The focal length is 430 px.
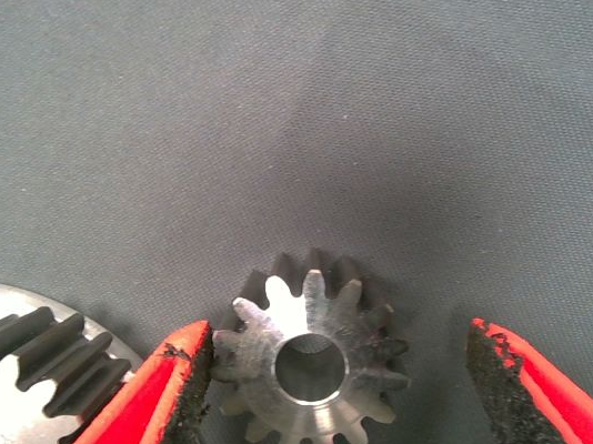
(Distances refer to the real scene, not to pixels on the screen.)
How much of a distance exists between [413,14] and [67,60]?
0.086 metres

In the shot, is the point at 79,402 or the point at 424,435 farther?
the point at 424,435

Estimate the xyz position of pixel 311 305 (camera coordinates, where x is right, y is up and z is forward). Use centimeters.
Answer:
(0.3, -1.7, 8.8)

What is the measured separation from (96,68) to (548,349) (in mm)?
139

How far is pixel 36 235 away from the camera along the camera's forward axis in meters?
0.113

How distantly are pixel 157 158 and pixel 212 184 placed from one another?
16 mm

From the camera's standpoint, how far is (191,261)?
11.3 cm

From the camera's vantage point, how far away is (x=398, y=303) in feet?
0.371

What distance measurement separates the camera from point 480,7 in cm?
10.1

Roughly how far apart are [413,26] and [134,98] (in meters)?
0.071

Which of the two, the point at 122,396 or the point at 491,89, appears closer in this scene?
the point at 122,396

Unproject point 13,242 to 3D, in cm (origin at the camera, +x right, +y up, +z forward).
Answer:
(-7.5, -0.5, 11.4)

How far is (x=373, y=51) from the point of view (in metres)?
0.104

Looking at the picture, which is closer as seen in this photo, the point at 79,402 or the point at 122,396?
the point at 122,396

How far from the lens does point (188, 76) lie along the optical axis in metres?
0.106

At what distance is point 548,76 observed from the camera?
104mm

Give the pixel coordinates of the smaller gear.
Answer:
(309,366)

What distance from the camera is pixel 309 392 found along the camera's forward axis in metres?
0.094
